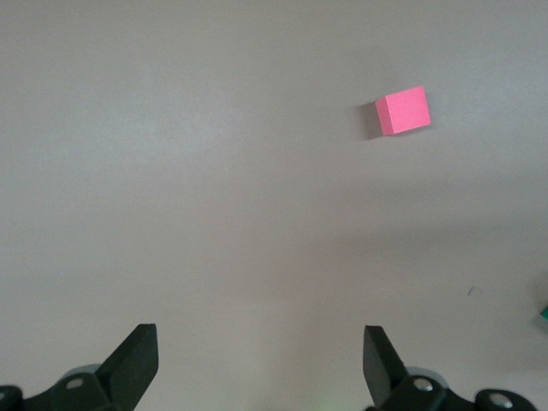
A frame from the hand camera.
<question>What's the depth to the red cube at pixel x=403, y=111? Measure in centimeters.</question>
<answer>Approx. 52.9 cm</answer>
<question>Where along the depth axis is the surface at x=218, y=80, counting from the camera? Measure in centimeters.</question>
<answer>Approx. 58.8 cm</answer>
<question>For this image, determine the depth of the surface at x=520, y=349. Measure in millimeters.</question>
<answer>Approx. 645 mm</answer>
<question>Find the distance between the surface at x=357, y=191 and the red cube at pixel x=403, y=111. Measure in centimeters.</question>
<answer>Approx. 15.2 cm</answer>
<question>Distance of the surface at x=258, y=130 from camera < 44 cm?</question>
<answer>No</answer>
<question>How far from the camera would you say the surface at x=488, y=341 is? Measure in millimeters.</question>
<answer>Approx. 644 mm</answer>
